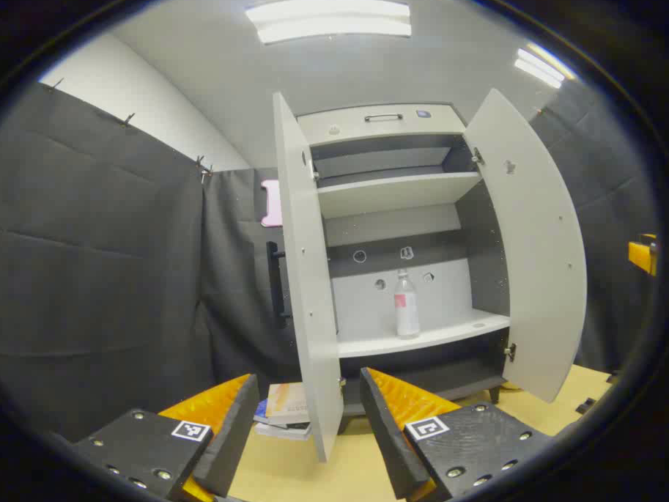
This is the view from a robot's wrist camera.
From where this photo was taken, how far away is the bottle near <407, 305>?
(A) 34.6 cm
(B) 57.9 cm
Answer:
(B)
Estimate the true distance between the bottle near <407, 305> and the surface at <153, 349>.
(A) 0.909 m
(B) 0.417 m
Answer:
(A)
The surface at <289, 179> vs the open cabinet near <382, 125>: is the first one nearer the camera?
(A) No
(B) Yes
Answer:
(B)
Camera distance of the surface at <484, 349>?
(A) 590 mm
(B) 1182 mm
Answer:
(A)
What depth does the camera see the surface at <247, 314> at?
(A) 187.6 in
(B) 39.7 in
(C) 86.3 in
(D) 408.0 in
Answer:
(B)
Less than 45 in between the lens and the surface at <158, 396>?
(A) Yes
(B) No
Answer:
(A)
